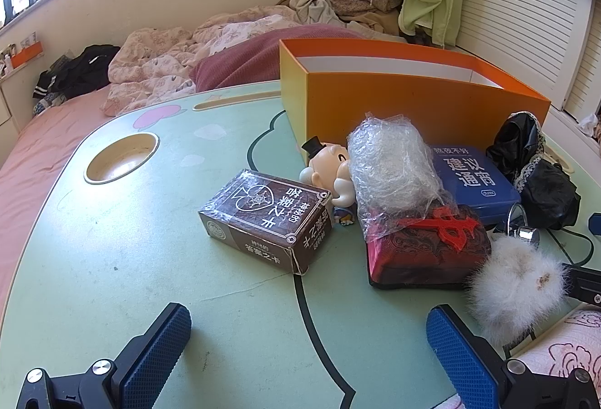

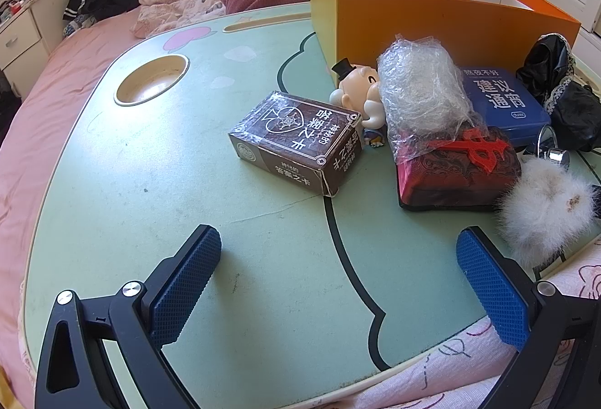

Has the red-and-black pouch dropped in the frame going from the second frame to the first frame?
yes

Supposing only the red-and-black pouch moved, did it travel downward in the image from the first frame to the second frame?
no

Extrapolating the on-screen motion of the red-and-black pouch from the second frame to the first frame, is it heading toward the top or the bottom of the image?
the bottom

